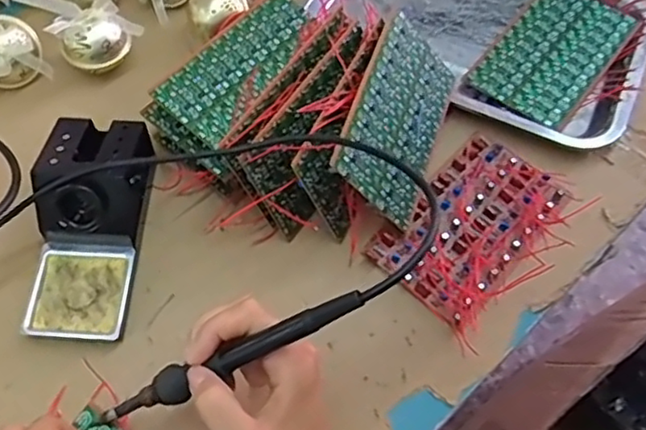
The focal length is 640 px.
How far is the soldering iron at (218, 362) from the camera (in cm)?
36.5
